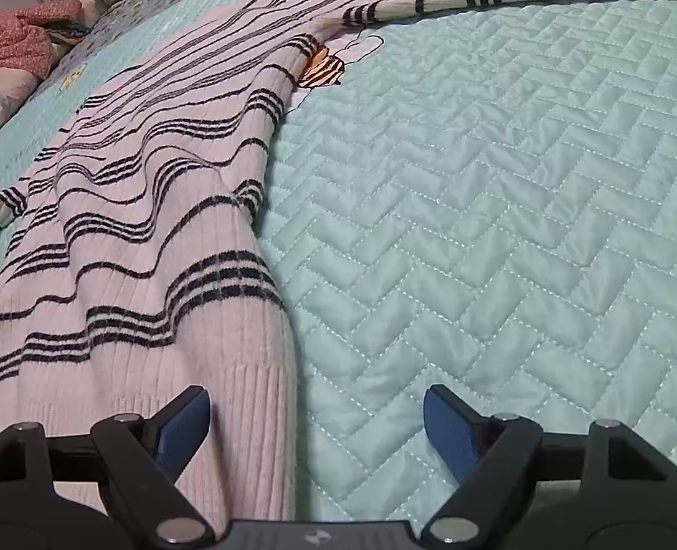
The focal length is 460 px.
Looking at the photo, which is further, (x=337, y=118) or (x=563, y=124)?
(x=337, y=118)

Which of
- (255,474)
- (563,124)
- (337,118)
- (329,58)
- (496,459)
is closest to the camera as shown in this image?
(496,459)

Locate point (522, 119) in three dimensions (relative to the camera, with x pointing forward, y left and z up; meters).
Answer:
(0.207, -0.090, 0.077)

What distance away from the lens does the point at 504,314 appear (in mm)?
154

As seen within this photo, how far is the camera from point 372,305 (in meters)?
0.180

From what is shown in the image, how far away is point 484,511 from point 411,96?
23.8 centimetres

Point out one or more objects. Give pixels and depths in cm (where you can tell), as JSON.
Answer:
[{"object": "mint quilted bedspread", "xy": [568, 251], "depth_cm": 15.7}, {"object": "red garment", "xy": [7, 41], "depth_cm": 105.9}, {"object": "sweater", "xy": [170, 203]}]

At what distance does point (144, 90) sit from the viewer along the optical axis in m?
0.457

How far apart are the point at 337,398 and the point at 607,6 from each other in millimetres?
304

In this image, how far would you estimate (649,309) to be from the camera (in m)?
0.130

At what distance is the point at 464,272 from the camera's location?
6.72 inches

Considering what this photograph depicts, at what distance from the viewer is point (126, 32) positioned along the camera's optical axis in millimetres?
923

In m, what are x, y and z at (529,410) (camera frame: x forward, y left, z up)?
(0.131, -0.059, -0.042)

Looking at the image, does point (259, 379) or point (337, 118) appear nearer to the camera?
point (259, 379)

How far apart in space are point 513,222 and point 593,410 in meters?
0.082

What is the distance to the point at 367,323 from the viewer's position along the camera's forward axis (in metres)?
0.175

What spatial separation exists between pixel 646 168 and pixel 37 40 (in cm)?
164.3

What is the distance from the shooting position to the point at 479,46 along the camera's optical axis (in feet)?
0.855
